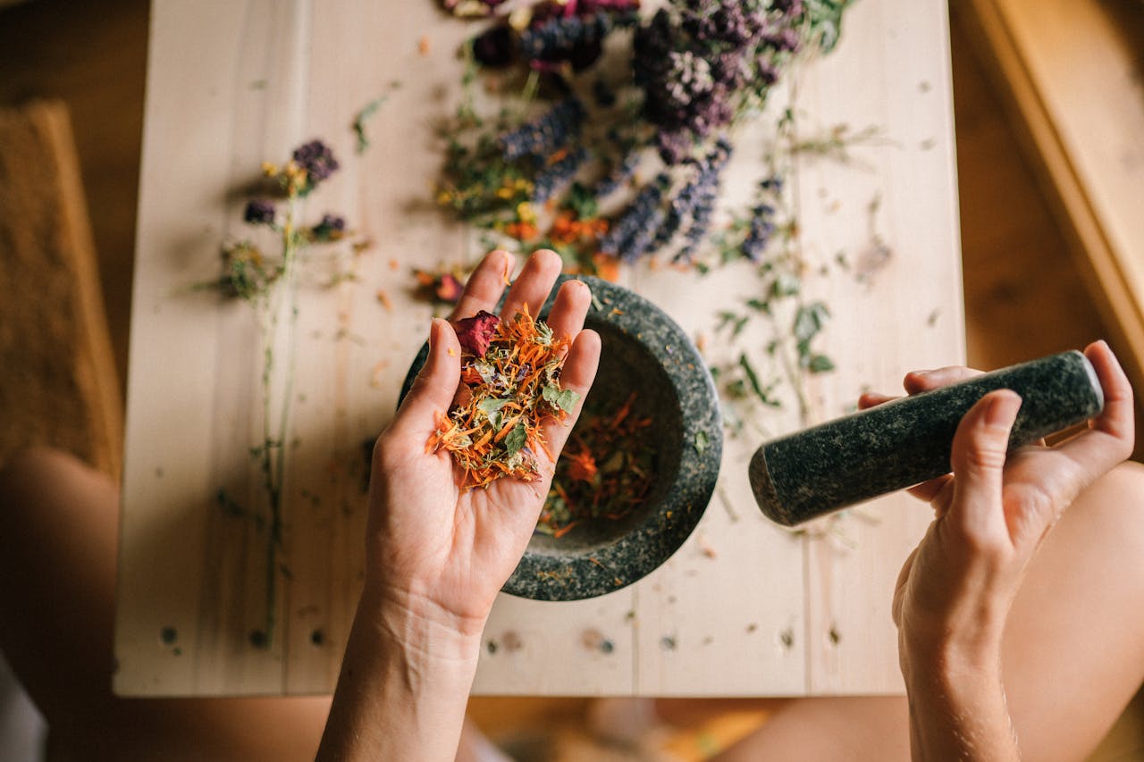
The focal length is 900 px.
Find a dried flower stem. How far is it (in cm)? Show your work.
Location: (281, 424)
Opposite edges: (266, 640), (290, 198)
Size in pixels = √((290 - 266)² + (640 - 198)²) = 443 px
Physical size ≈ 24.6 cm
Depth = focal length · physical size / size in pixels = 900 · 24.6 / 443 = 50.0 cm
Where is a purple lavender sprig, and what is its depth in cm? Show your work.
Location: (702, 196)
Opposite edges: (682, 260), (721, 138)
Size in pixels = √((721 - 682)² + (260 - 138)²) = 128 px
Physical size ≈ 6.9 cm
Depth = focal length · physical size / size in pixels = 900 · 6.9 / 128 = 48.5 cm
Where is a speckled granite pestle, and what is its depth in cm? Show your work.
Location: (910, 437)
Opposite edges: (755, 492), (1095, 375)
Size in pixels = √((1095 - 755)² + (492 - 375)²) = 360 px
Physical size ≈ 16.2 cm
Depth = focal length · physical size / size in pixels = 900 · 16.2 / 360 = 40.5 cm
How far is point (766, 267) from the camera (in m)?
0.503
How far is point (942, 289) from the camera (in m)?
0.499
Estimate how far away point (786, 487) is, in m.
0.418
